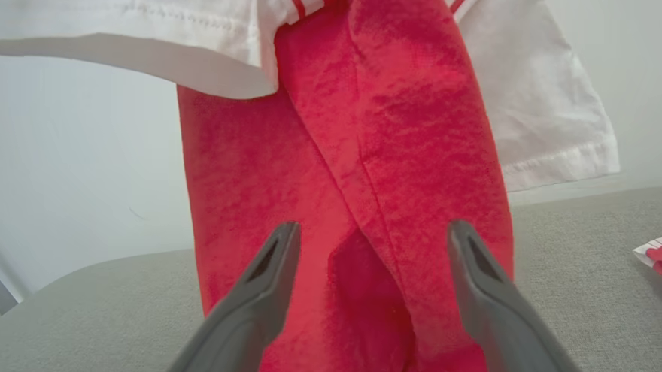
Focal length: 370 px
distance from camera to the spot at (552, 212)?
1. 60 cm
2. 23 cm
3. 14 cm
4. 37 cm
4

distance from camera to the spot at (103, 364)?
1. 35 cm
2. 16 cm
1

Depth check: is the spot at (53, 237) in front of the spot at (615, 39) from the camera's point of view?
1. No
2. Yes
1

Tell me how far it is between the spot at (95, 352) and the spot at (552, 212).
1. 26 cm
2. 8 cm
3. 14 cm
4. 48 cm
4

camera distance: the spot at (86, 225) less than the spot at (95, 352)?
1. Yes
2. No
2

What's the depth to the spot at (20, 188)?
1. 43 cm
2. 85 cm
2

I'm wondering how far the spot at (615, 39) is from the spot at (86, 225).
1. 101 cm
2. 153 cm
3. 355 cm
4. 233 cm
1

